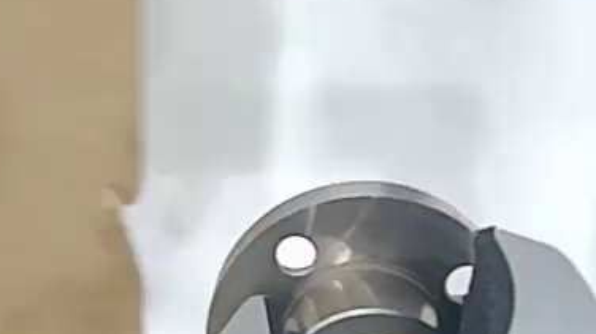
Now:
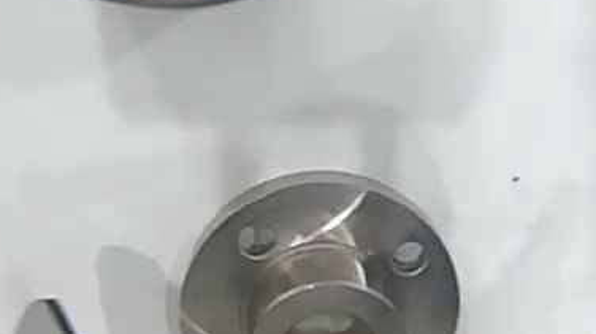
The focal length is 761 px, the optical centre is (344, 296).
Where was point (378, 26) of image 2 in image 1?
[526, 21]
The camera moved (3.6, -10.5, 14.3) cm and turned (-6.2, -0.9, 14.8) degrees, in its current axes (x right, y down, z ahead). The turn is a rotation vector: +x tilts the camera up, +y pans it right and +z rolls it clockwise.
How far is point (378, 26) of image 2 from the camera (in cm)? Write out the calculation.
In image 1: (526, 21)
Lens distortion: small
Corrected for the turn = (526, 21) rotated by (6.2, 0.9, -14.8) degrees = (457, -118)
Parallax in y = -118 − 26 = -144 px
Pixels from centre = -118 − 296 = -414 px
Depth = (focal length × move down − pixels from centre × move ahead) ÷ parallax = (761 × (-10.5) − (-414) × 14.3) ÷ (-144) = (-7990.5 − (-5920.2)) ÷ (-144) = -2070.3 ÷ (-144) = 14.4 cm
